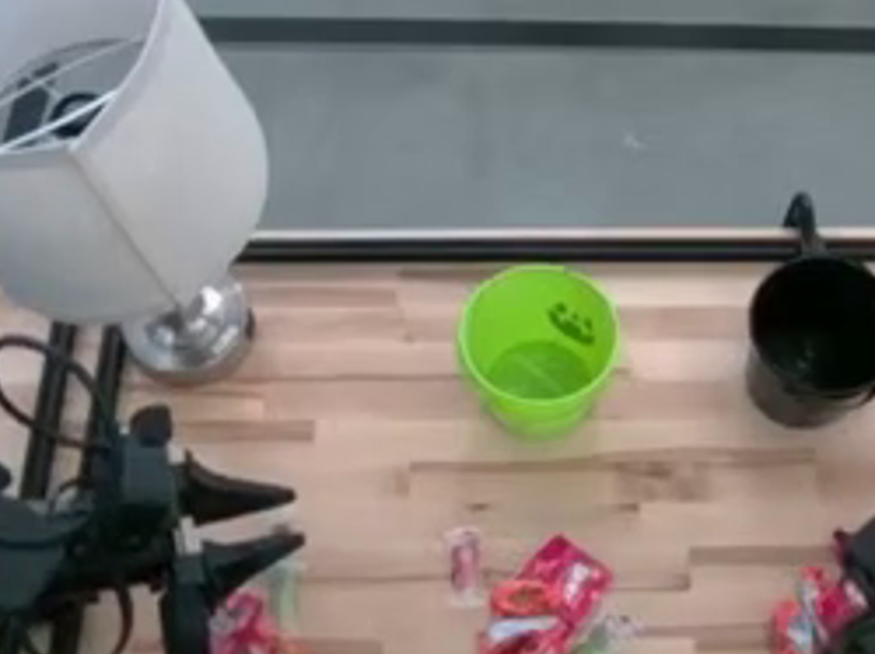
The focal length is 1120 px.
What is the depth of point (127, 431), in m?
0.700
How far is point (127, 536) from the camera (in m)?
0.681
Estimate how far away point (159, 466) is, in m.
0.684
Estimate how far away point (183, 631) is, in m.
0.671
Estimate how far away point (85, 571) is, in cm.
69.7
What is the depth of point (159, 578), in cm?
72.2
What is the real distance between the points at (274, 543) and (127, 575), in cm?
9.4
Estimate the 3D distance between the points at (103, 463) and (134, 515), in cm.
5.4
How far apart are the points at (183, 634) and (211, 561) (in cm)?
5.4
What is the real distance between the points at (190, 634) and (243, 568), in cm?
8.0
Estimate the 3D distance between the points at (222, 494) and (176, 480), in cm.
3.3
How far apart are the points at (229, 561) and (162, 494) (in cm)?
7.4
